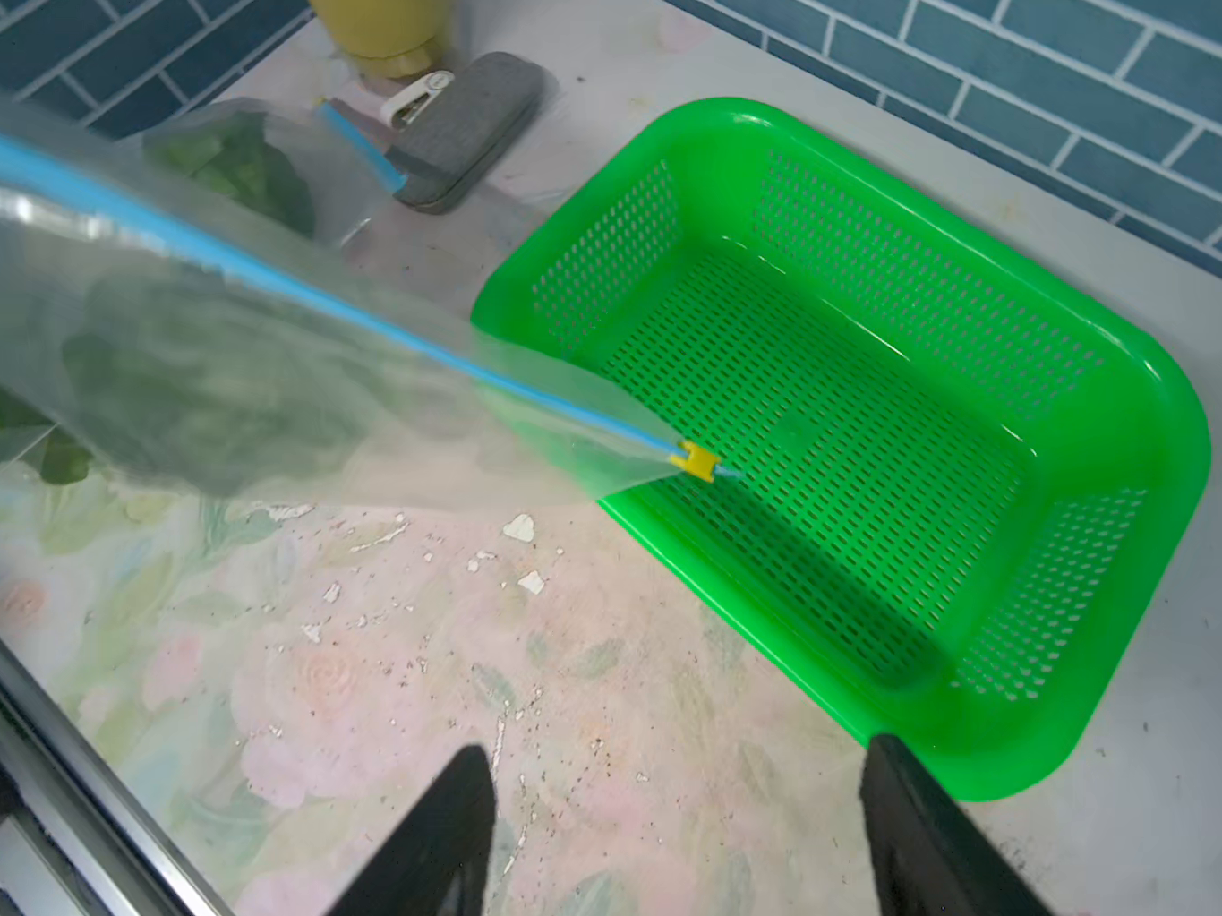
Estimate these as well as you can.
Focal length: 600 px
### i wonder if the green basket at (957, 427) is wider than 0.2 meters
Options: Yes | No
Yes

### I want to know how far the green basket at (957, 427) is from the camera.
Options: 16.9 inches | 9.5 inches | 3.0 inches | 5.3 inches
16.9 inches

